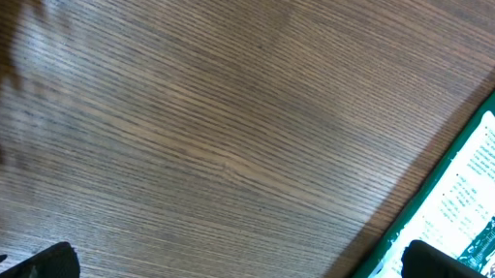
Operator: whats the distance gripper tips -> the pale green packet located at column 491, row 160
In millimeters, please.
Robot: about 198 mm
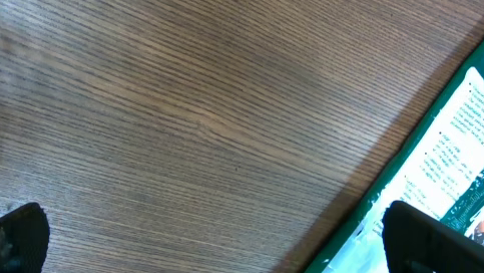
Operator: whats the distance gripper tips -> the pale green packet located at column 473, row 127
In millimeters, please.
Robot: about 193 mm
